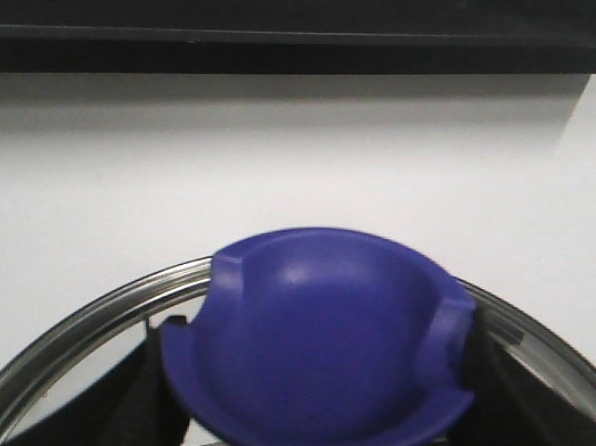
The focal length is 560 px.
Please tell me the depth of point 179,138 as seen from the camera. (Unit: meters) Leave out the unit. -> 0.372
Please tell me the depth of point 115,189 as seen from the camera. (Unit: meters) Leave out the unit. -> 0.374
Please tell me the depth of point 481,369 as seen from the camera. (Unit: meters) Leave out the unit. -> 0.105
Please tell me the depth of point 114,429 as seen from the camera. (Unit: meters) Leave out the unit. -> 0.092
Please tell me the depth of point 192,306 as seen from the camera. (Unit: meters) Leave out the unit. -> 0.184
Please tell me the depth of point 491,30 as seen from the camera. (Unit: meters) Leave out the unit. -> 0.330
